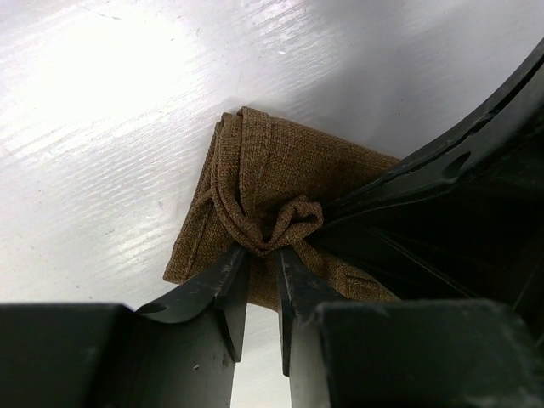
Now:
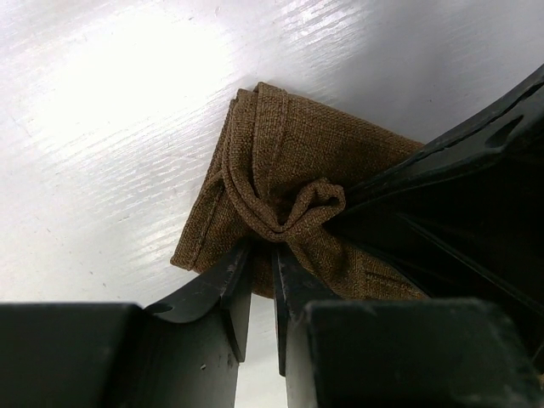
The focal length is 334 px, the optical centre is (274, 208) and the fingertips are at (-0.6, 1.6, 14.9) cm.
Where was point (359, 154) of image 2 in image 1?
[338, 171]
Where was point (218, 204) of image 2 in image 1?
[207, 221]
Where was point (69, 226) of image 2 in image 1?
[53, 242]
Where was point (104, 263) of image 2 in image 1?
[90, 277]
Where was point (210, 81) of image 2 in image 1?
[192, 98]
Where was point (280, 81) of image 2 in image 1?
[260, 99]
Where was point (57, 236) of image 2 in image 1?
[41, 253]
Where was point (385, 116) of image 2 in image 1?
[359, 129]
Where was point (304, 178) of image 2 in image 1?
[288, 195]
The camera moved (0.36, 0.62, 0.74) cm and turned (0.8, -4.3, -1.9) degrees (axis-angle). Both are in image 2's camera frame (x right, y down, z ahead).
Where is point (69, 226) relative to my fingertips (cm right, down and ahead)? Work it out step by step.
Match in image 1: (53, 242)
Lens distortion: small
Without the rotation = (53, 242) rotated by (-0.8, 4.3, 1.9) degrees = (86, 238)
Disparity in x = 86 − 69 = 17 px
Pixels from centre = 86 − 274 = -188 px
Depth = (focal length × move right − pixels from centre × move ahead) ÷ disparity = (334 × 0.36 − (-188) × 0.74) ÷ 17 = (120.24 − (-139.12)) ÷ 17 = 259.36 ÷ 17 = 15.3 cm
Right of the camera ≈ -9.6 cm
Down from the camera ≈ 0.8 cm
Offset = (right, down, depth) − fingertips = (-9.6, 0.8, 15.3) − (-0.6, 1.6, 14.9) = (-9.0, -0.8, 0.4) cm
Between the fingers? no
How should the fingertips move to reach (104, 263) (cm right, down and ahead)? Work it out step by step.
Match in image 1: (90, 277)
Lens distortion: small
Without the rotation = (90, 277) rotated by (-0.8, 4.3, 1.9) degrees = (119, 274)
Disparity in x = 119 − 104 = 15 px
Pixels from centre = 119 − 274 = -155 px
Depth = (focal length × move right − pixels from centre × move ahead) ÷ disparity = (334 × 0.36 − (-155) × 0.74) ÷ 15 = (120.24 − (-114.7)) ÷ 15 = 234.94 ÷ 15 = 15.7 cm
Right of the camera = (x − centre x) × depth ÷ focal length = (104 − 274) × 15.7 ÷ 334 = -8.0 cm
Down from the camera = (y − centre y) × depth ÷ focal length = (263 − 208) × 15.7 ÷ 334 = 2.6 cm
Offset = (right, down, depth) − fingertips = (-8.0, 2.6, 15.7) − (-0.6, 1.6, 14.9) = (-7.4, 1.0, 0.8) cm
Between the fingers? no
